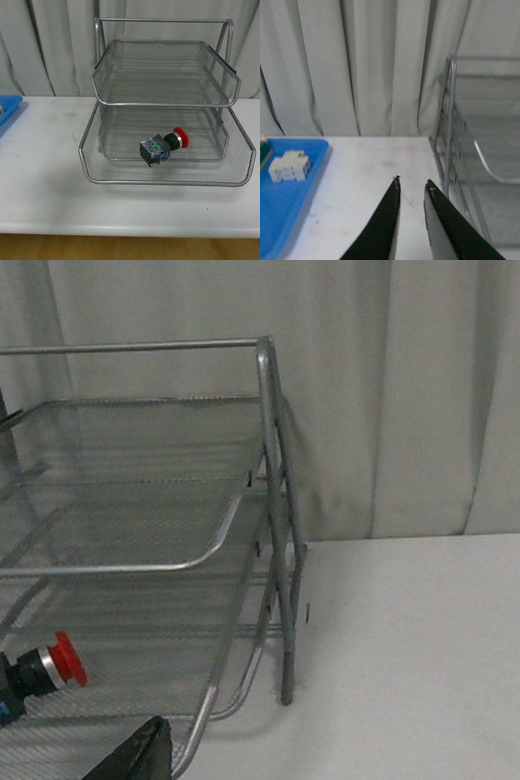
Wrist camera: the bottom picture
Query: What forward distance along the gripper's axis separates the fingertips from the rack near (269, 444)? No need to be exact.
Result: 41 cm in the pointing direction.
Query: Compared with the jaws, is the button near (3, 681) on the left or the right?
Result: My answer: left.
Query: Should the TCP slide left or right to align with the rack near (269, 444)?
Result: Pretty sure it's left.
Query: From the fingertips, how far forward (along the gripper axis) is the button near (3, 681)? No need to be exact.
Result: Around 20 cm forward.
